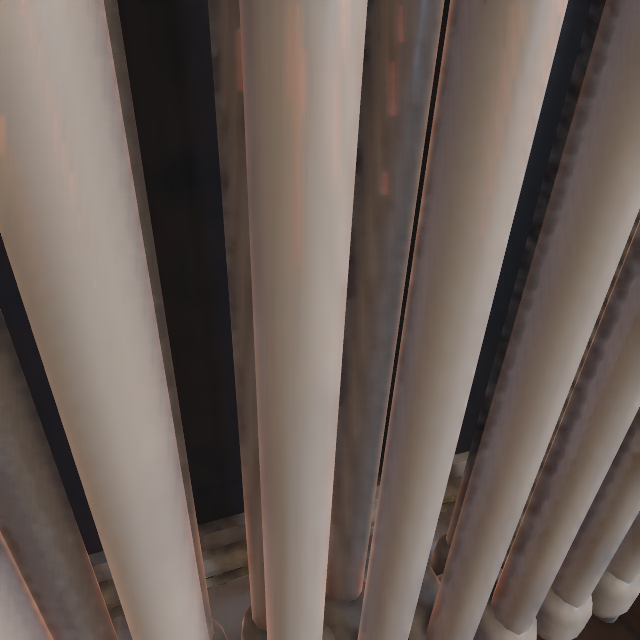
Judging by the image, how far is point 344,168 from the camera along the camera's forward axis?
0.290 feet

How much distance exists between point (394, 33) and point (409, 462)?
5.64 inches

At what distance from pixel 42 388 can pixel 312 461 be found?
19.2 cm

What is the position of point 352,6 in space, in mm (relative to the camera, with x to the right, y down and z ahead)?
(6, -58, 75)

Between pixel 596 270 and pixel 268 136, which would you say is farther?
pixel 596 270

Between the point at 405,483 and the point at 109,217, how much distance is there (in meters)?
0.131

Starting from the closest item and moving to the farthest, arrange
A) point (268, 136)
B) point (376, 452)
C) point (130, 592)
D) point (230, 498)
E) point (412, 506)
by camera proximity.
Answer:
point (268, 136) → point (130, 592) → point (412, 506) → point (376, 452) → point (230, 498)

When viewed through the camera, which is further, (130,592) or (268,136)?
(130,592)

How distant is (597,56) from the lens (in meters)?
0.114

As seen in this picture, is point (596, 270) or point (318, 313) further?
point (596, 270)

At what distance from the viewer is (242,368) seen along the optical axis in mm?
165

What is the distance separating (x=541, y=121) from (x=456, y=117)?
21.9cm

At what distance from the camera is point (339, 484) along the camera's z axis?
222mm

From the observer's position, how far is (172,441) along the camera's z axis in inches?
4.49

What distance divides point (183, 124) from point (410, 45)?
0.394 ft

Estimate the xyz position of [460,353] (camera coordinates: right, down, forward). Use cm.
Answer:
(4.3, 1.0, 12.4)

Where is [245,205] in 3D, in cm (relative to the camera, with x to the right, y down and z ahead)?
(-2.5, -3.8, 13.4)

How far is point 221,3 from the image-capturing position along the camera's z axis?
4.35 inches

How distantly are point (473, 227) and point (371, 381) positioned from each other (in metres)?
0.096

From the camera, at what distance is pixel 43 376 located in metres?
0.230

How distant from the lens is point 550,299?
0.455 feet

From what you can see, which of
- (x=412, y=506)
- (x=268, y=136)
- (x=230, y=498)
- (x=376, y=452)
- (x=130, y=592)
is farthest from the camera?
(x=230, y=498)

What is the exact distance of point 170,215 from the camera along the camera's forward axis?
21.5 cm
